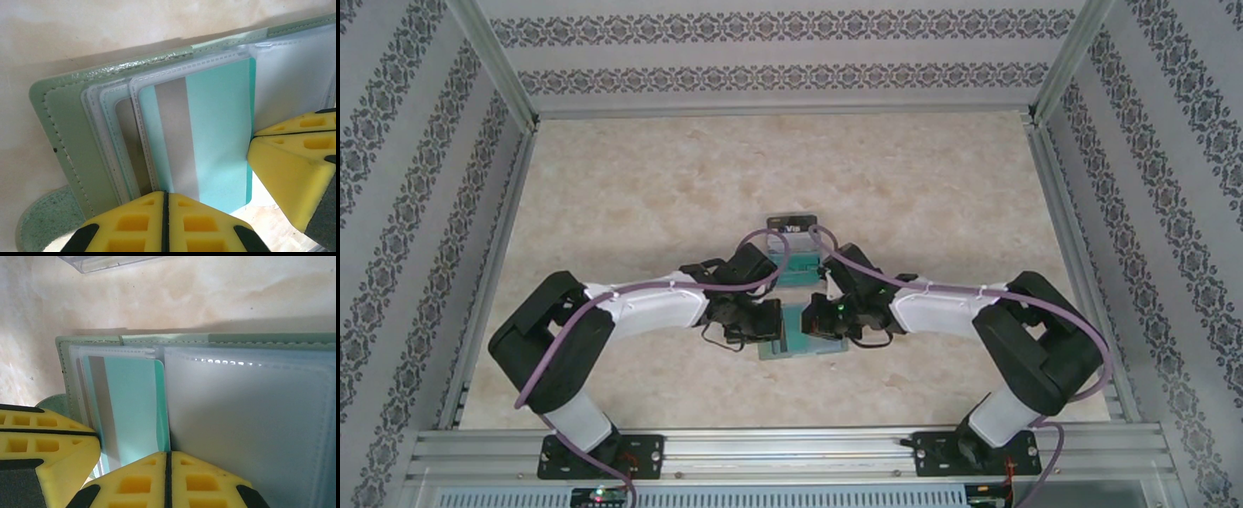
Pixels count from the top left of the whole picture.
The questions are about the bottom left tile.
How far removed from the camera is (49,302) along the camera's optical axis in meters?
0.133

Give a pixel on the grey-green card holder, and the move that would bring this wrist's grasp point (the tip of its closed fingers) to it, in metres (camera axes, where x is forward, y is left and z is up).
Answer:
[157, 340], offset (-0.005, 0.005, 0.054)

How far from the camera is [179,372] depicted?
0.078 m

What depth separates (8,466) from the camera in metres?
0.080

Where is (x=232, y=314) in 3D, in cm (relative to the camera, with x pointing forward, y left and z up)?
(6.9, -2.1, 2.4)

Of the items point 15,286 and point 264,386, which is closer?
point 264,386

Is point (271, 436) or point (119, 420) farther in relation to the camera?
point (119, 420)

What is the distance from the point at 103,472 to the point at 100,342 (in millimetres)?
84

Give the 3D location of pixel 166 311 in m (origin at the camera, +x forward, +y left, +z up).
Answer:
(0.084, 0.001, 0.030)

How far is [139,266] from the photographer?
8.5 cm

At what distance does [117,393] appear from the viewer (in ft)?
0.338

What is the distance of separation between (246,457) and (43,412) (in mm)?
115

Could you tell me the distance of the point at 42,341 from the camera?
152 millimetres

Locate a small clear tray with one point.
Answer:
(105,262)

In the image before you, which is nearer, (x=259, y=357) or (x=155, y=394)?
(x=259, y=357)

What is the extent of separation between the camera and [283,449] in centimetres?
6.1

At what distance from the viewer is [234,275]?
0.215ft

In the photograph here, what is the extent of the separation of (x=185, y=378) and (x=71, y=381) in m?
0.085

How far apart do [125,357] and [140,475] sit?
1.98 inches

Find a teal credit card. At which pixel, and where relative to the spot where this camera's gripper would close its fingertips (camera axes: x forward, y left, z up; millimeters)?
[134, 403], offset (4, 17, 26)
